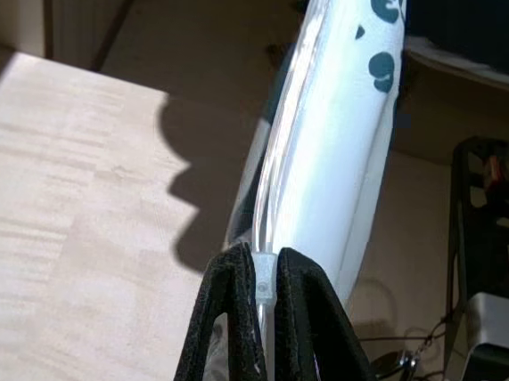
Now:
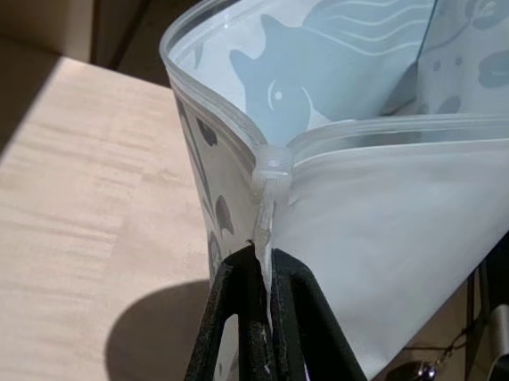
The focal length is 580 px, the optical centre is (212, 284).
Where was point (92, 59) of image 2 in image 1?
[47, 53]
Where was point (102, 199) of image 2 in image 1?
[53, 198]
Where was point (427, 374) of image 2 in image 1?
[409, 363]
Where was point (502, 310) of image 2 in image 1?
[479, 298]
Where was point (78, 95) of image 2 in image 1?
[32, 92]
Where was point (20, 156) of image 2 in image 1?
out of view
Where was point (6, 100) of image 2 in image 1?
out of view
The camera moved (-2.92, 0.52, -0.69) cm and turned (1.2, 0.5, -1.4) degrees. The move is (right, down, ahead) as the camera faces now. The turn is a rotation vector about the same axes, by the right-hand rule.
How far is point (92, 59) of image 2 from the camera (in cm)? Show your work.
Match in image 1: (47, 53)
Lens distortion: small
With the camera's turn undone = (47, 53) rotated by (-1.2, -0.5, 1.4) degrees = (48, 62)
Shift in x = 48 - 92 = -44 px
Pixels from centre = 48 - 212 = -164 px
Depth = (focal length · move right - pixels from centre · move ahead) / shift = (580 · (-2.92) - (-164) · (-0.69)) / (-44) = (-1693.6 - 113.16) / (-44) = -1806.76 / (-44) = 41.1 cm
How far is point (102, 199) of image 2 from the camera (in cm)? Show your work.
Match in image 1: (53, 198)
Lens distortion: small
With the camera's turn undone = (53, 198) rotated by (-1.2, -0.5, 1.4) degrees = (50, 206)
Shift in x = 50 - 102 = -52 px
Pixels from centre = 50 - 212 = -162 px
Depth = (focal length · move right - pixels from centre · move ahead) / shift = (580 · (-2.92) - (-162) · (-0.69)) / (-52) = (-1693.6 - 111.78) / (-52) = -1805.38 / (-52) = 34.7 cm
